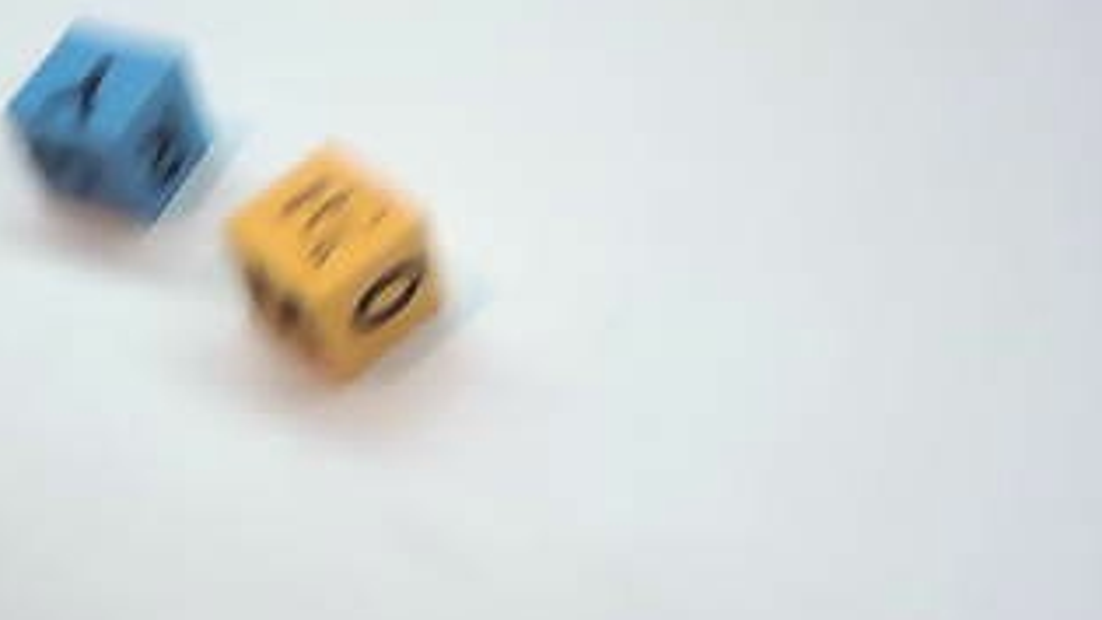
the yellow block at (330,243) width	6.5 cm.
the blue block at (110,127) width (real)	6.9 cm.
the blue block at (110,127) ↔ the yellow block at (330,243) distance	10.3 cm.
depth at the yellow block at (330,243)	51.4 cm.
